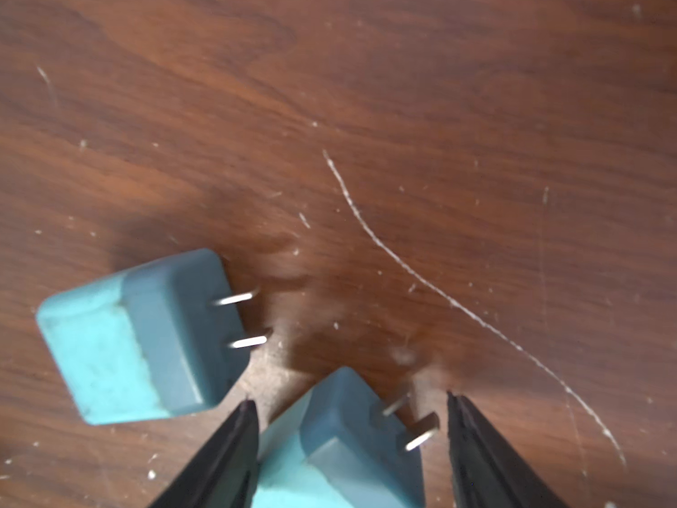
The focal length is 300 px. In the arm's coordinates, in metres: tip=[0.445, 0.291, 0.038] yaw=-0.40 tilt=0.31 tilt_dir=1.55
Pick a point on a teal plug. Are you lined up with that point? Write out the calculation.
Teal plug: pixel (144, 336)
Where the gripper would land: (337, 418)
Error right in the picture ≈ -0.045 m
Error up in the picture ≈ 0.033 m
Picture right, in the arm's axes = (cos(yaw), sin(yaw)) = (cos(-0.40), sin(-0.40)) = (0.921, -0.389)
Picture up, in the arm's axes = (-sin(yaw), cos(yaw)) = (0.389, 0.921)
Move = error right × picture right + error up × picture up = -0.045 × (0.921, -0.389) + 0.033 × (0.389, 0.921) = (-0.029, 0.048) m
Target = tip + move = (0.445, 0.291) + (-0.029, 0.048) = (0.416, 0.339) m
Length of the move = √((-0.029)² + 0.048²) = 0.056 m
Lined up (within 0.02 m)? 0.056 ≥ 0.02, so no
